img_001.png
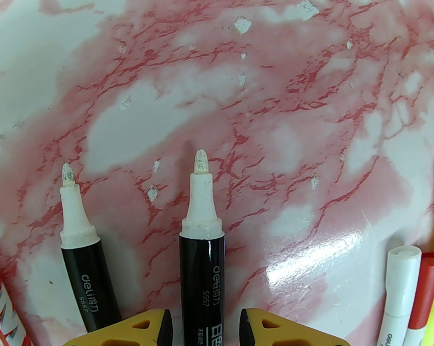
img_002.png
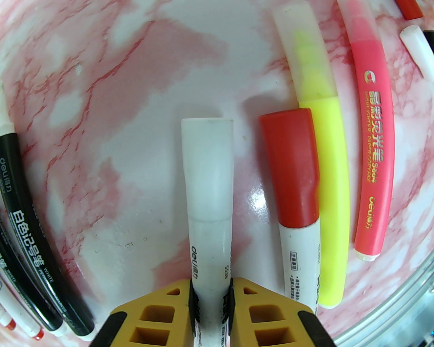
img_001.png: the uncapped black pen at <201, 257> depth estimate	84 mm
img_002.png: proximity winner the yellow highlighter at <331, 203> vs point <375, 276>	The yellow highlighter at <331, 203>
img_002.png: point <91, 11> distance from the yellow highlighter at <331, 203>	118 mm
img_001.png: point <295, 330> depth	73 mm
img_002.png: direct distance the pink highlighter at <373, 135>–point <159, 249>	97 mm
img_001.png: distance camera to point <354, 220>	105 mm
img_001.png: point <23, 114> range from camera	89 mm
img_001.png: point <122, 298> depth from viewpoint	96 mm
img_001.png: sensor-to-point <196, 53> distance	96 mm
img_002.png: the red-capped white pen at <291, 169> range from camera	68 mm
